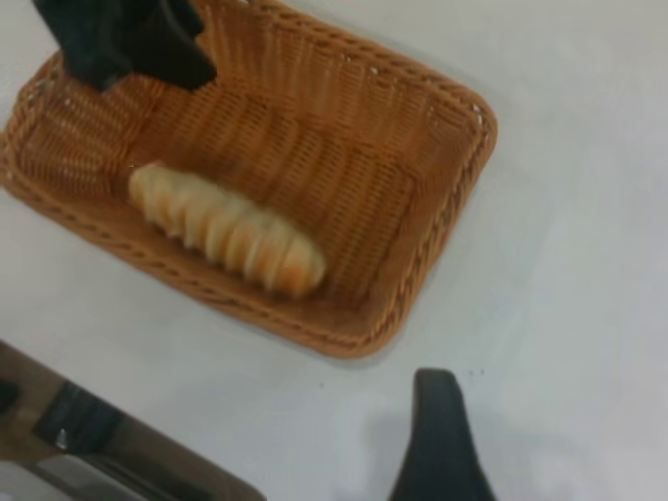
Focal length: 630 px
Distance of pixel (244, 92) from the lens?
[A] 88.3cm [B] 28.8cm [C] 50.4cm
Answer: C
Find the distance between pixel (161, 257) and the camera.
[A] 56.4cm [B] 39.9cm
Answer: B
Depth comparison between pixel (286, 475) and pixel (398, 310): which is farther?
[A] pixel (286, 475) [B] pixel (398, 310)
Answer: A
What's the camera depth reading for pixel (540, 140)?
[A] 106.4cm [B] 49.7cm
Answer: B
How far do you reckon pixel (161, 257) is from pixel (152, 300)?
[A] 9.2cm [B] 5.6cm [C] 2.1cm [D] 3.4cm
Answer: A
